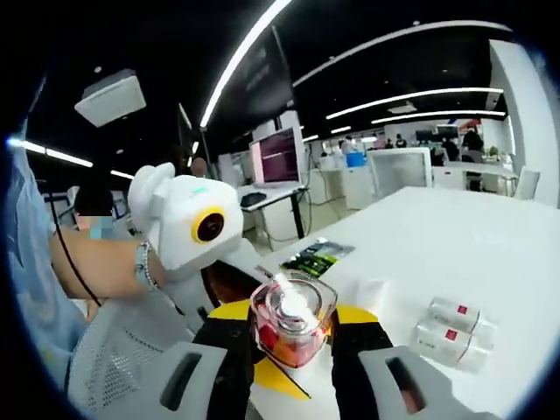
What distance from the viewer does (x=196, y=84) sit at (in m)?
1.870

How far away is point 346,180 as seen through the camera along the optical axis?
9.771 feet

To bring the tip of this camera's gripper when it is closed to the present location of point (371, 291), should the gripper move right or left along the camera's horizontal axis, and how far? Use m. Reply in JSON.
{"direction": "right", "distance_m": 0.119}

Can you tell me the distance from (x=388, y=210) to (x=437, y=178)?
5.936 ft

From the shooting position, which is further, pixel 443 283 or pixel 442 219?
pixel 442 219

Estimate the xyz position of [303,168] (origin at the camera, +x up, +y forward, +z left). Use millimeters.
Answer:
(196, 702, -45)

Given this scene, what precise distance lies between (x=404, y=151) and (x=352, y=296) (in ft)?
3.442

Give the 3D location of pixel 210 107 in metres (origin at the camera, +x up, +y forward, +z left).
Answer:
(1.810, 2.394, 1.315)

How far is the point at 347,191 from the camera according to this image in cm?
303.0

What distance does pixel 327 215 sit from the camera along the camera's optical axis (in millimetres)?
3096

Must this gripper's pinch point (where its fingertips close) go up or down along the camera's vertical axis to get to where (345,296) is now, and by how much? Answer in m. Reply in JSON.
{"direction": "down", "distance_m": 0.077}

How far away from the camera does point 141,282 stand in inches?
5.13

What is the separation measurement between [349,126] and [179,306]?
219.14 inches

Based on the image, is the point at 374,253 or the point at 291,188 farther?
the point at 291,188

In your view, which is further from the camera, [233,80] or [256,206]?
[233,80]

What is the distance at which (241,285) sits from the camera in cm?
15.2

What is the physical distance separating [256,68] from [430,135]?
4.923m

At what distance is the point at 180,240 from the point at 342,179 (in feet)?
10.384

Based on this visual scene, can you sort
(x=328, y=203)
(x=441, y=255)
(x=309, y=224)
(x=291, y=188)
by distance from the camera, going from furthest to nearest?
(x=328, y=203) → (x=309, y=224) → (x=291, y=188) → (x=441, y=255)

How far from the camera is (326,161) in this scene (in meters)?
3.325

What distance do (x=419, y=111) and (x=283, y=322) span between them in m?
5.594

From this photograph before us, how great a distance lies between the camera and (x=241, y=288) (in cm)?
15.3

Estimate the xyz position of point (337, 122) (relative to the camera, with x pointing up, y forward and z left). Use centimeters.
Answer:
(276.3, 466.6, -130.4)

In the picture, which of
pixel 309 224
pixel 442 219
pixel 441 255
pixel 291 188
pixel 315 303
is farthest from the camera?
pixel 309 224

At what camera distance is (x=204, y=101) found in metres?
2.374

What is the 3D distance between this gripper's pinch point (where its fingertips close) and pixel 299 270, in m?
0.274

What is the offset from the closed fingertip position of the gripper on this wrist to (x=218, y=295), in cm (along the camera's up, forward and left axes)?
(-1.8, 3.0, 8.2)
